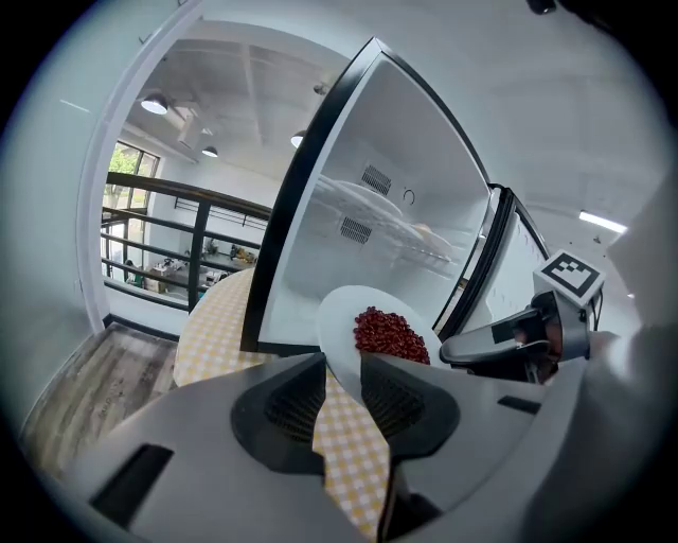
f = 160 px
the depth at pixel (332, 413) (centimetres)? Round it. Number only. -> 18
In this image, which is closer: pixel (447, 305) or pixel (387, 220)? -> pixel (387, 220)
How far off is pixel (283, 208) from pixel (447, 305) (centimetres)? Round it. Number only. -> 41
How much distance separates the camera from pixel (268, 308) (centimetres)? Round it. Number only. -> 17
